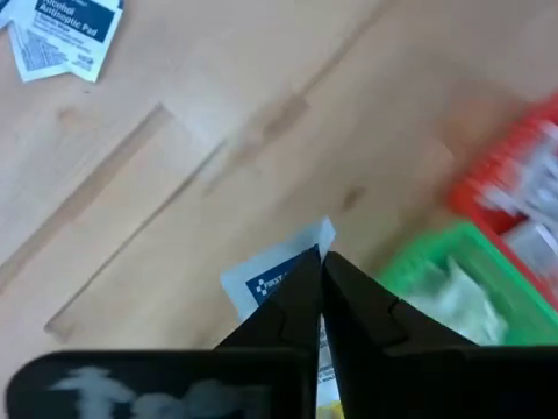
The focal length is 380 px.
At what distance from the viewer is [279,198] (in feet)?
0.789

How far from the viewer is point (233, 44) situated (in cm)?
22.6

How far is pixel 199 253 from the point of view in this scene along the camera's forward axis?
24.2 cm

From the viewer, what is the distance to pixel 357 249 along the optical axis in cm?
24.8

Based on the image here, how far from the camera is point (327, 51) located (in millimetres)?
229

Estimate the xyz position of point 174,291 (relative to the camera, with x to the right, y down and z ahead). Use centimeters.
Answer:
(-6.7, 5.3, 24.5)

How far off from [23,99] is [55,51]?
34 mm

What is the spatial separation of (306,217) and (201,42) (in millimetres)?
124

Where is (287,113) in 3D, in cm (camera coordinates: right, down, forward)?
(0.6, -5.9, 23.3)

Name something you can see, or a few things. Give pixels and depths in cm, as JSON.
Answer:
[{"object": "green bin", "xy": [451, 290], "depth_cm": 23.6}]

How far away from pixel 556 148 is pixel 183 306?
264 millimetres

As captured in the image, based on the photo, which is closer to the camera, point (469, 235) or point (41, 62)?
point (469, 235)

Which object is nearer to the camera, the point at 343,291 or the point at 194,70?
the point at 343,291

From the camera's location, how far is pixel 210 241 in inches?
9.52

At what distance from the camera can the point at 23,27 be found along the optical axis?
0.710 ft

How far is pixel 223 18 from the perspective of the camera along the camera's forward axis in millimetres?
224

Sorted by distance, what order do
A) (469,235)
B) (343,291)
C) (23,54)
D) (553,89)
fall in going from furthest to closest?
(553,89), (23,54), (469,235), (343,291)

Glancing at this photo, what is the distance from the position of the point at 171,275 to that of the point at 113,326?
51 mm
